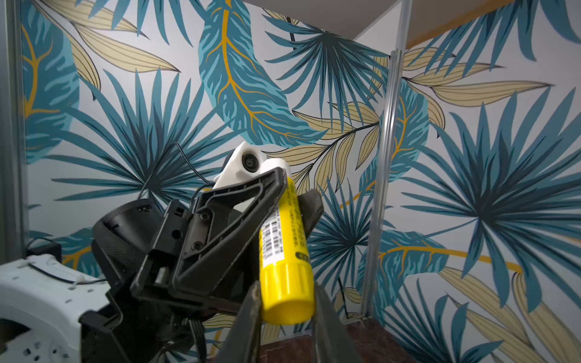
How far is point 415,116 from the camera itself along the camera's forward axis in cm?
67.6

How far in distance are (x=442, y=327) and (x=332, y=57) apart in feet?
2.680

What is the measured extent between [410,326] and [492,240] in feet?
1.224

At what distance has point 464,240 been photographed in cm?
54.4

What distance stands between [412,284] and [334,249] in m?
0.264

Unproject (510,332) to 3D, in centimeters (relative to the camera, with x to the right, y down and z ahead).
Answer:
(50.5, 32.3, 45.7)

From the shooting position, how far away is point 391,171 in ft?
2.500

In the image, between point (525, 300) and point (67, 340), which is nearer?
point (67, 340)

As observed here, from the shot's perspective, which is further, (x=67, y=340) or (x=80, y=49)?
(x=80, y=49)

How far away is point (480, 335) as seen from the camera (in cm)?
50.4

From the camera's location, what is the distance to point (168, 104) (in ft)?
1.698

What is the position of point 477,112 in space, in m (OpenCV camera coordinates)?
(0.496, -0.159, 0.527)

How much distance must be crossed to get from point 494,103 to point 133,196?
92.4 centimetres

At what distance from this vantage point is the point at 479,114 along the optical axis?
522 millimetres

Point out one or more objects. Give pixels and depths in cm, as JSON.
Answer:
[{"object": "glue stick", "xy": [284, 239], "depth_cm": 9.6}]

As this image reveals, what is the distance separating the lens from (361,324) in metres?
0.756

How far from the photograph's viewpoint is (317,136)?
2.202ft
